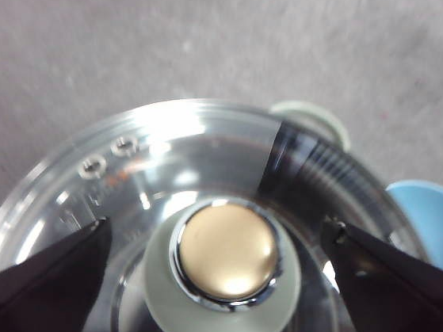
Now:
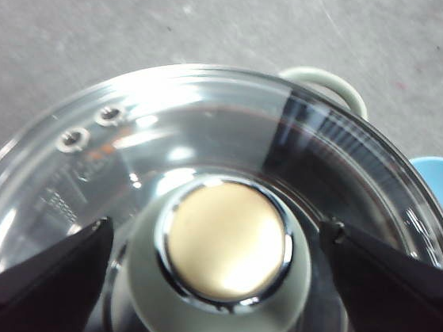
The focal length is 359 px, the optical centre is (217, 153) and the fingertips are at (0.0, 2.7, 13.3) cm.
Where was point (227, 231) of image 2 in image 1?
[229, 243]
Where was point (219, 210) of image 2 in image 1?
[222, 226]
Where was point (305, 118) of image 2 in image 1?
[295, 148]
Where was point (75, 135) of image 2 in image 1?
[95, 163]
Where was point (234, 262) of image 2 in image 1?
[235, 269]
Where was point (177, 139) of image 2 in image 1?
[182, 165]
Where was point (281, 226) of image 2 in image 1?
[275, 239]
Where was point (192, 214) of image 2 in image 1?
[200, 228]
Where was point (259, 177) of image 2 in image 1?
[255, 200]
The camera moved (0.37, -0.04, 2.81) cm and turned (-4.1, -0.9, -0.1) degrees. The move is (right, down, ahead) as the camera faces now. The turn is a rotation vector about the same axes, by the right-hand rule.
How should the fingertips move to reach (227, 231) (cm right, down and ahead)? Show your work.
In image 1: (229, 243)
Lens distortion: small
With the camera's turn undone = (229, 243) rotated by (4.1, 0.9, 0.1) degrees = (234, 216)
Parallax in y = 216 - 231 = -15 px
Pixels from centre = 216 - 153 = 63 px
Depth = (focal length × move down - pixels from centre × move ahead) / parallax = (359 × (-0.04) - 63 × 2.81) / (-15) = (-14.36 - 177.03) / (-15) = -191.39 / (-15) = 12.8 cm
Right of the camera = (x - centre x) × depth / focal length = (227 - 217) × 12.8 / 359 = 0.4 cm
Down from the camera = (y - centre y) × depth / focal length = (231 - 153) × 12.8 / 359 = 2.8 cm
Offset = (right, down, depth) - fingertips = (0.4, 2.8, 12.8) - (0.0, 2.7, 13.3) = (0.4, 0.1, -0.5) cm
If I closed now, would that point be between the fingertips? yes
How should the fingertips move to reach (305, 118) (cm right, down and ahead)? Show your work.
In image 1: (295, 148)
Lens distortion: small
With the camera's turn undone = (295, 148) rotated by (4.1, 0.9, 0.1) degrees = (301, 122)
Parallax in x = 301 - 305 = -4 px, too small to triangulate
Depth ≈ 22.6 cm
Right of the camera = (x - centre x) × depth / focal length = (305 - 217) × 22.6 / 359 = 5.5 cm
Down from the camera = (y - centre y) × depth / focal length = (118 - 153) × 22.6 / 359 = -2.2 cm
Offset = (right, down, depth) - fingertips = (5.5, -2.2, 22.6) - (0.0, 2.7, 13.3) = (5.5, -4.9, 9.3) cm
If I closed now, would that point be between the fingertips? no
